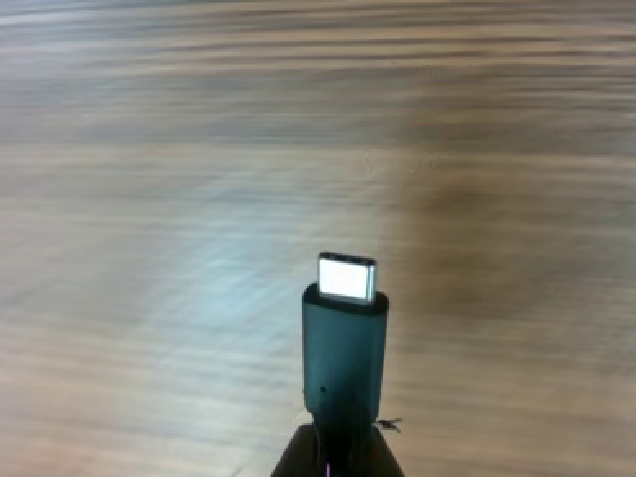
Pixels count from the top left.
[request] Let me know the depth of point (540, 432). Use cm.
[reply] 11.1 centimeters.
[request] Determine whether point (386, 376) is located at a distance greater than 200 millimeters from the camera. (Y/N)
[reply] N.
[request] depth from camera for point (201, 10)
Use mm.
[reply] 86 millimeters.
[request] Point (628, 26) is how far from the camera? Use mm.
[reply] 73 millimeters.
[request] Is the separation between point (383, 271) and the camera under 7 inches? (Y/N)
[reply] Y.
